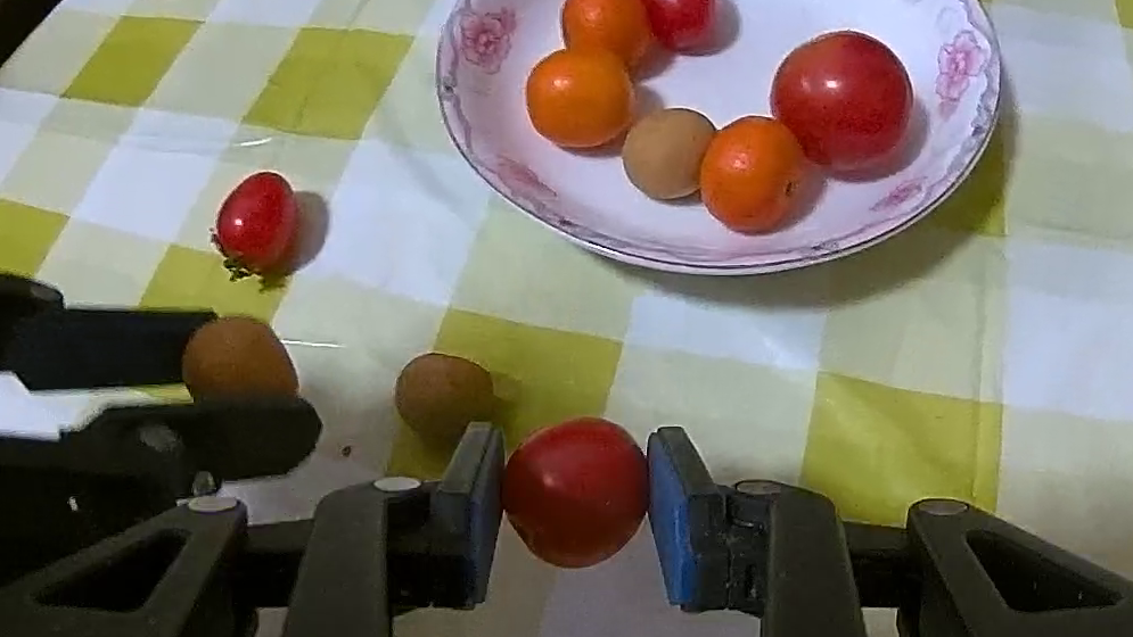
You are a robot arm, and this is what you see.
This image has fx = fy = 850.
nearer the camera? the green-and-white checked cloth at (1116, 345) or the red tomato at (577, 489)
The red tomato.

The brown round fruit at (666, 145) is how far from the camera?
25 cm.

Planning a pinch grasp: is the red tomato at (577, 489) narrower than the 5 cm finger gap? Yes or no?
Yes.

